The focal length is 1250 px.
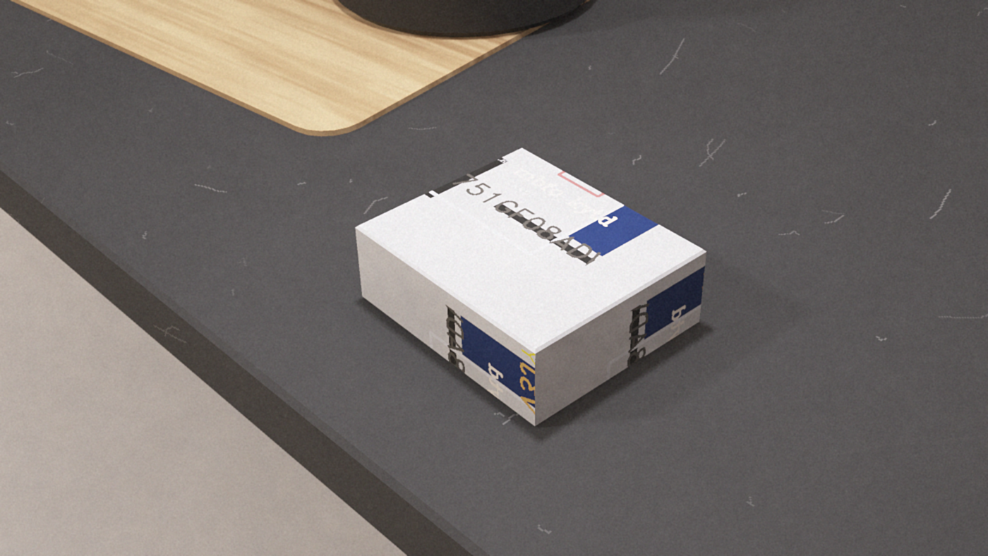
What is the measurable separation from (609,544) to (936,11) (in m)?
0.36

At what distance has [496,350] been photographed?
13.94 inches

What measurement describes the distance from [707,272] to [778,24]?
196 millimetres

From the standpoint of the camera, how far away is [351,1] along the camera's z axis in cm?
56.4

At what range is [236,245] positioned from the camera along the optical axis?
43.1cm

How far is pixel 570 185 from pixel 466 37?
0.556 feet

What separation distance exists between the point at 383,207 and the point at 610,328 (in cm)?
12.2

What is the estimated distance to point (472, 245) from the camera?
1.243 feet

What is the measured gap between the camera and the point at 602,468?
0.34m

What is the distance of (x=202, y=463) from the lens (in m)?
1.23

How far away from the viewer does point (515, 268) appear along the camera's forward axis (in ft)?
1.21

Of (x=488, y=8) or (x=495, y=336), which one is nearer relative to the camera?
(x=495, y=336)

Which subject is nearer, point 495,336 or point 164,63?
point 495,336

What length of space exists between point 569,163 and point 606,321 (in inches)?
5.02

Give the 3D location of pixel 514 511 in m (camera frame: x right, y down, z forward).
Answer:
(0.006, 0.062, 0.330)

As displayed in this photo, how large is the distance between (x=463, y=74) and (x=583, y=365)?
208mm

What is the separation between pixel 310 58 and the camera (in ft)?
1.77

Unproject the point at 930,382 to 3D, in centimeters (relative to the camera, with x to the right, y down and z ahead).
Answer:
(12.9, 3.1, 36.8)

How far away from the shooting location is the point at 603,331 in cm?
35.7

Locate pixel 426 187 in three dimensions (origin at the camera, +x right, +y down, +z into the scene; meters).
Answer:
(-0.025, -0.033, 0.459)

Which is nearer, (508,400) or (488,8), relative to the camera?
(508,400)
